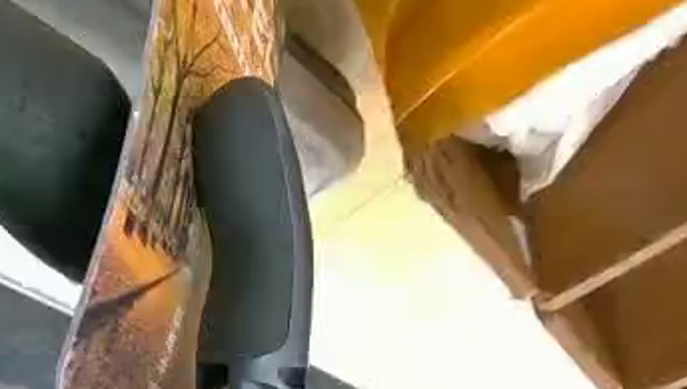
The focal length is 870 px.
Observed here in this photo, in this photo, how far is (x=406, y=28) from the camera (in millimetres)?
151

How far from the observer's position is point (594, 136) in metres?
0.153

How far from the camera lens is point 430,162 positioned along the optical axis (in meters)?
0.140

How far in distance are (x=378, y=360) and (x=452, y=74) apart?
183 mm

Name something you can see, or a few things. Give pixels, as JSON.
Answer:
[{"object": "card", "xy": [170, 238]}]

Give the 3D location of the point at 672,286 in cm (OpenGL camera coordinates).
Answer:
(5.6, -1.7, -16.0)

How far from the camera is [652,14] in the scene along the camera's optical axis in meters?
0.128

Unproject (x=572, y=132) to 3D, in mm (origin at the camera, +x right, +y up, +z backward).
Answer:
(35, 9, -146)

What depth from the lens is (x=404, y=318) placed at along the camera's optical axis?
29.2cm

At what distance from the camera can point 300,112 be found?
6.88 inches

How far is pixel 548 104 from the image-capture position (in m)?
0.140

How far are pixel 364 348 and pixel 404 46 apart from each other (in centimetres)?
16.9

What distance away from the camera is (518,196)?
15.6 centimetres
